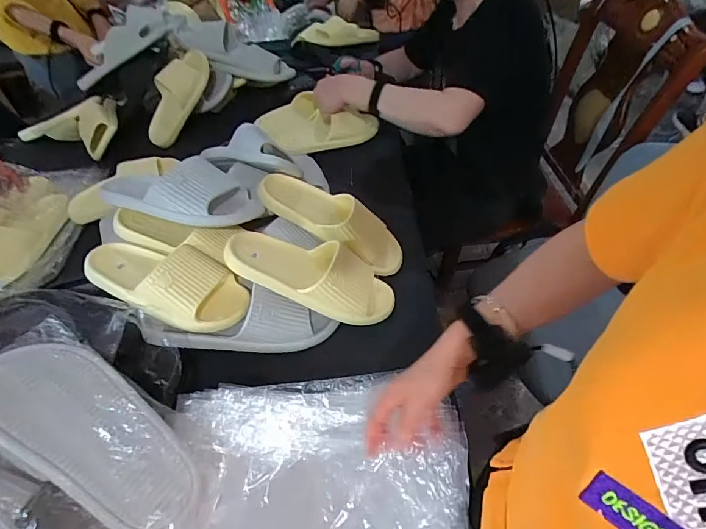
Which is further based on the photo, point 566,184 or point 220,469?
point 566,184

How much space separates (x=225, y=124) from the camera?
1.219 metres

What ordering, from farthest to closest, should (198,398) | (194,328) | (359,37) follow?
1. (359,37)
2. (194,328)
3. (198,398)

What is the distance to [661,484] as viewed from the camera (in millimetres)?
161

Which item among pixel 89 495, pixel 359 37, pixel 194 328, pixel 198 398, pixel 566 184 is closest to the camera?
pixel 89 495

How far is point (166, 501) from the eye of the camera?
0.403 meters

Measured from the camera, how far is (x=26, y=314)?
23.64 inches

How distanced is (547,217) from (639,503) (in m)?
1.237

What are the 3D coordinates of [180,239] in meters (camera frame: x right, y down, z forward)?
(-0.281, -0.040, 0.678)

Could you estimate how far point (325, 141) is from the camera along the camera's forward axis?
0.970 m

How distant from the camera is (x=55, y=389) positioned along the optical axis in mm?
449

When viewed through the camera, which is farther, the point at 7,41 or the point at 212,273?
the point at 7,41

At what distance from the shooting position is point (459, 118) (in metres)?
0.860

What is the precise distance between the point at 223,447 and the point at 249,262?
0.241m

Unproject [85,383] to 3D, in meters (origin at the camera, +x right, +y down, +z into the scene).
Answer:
(-0.297, 0.132, 0.462)

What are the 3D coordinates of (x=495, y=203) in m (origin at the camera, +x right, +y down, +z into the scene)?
(0.453, -0.193, 1.325)

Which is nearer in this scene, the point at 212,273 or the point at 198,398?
the point at 198,398

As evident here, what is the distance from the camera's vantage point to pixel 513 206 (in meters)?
1.368

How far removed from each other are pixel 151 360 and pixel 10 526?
0.698ft

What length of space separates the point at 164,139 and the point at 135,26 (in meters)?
0.298

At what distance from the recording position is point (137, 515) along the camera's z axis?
390 mm

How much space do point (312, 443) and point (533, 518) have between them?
275mm

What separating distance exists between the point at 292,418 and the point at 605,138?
1114 millimetres
